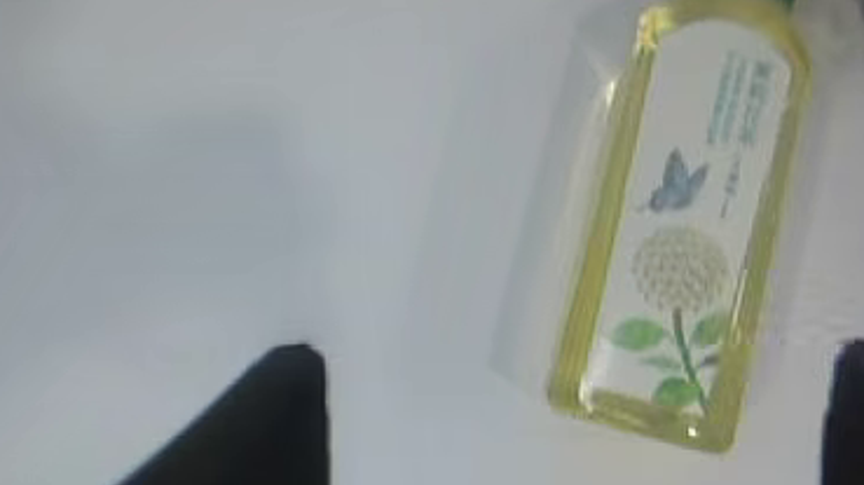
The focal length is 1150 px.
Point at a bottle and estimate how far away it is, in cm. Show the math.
Position in the image: (712, 87)
Opposite edges: (612, 116), (792, 157)
Span in the image = √((792 - 612)² + (157 - 116)²) = 185 px
Real span ≈ 5.8 cm
Distance from the camera = focal length × real span / span in the image = 1150 × 5.8 / 185 = 36.1 cm
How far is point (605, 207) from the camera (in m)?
0.358
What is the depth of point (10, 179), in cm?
41.1
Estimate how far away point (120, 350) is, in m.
0.399
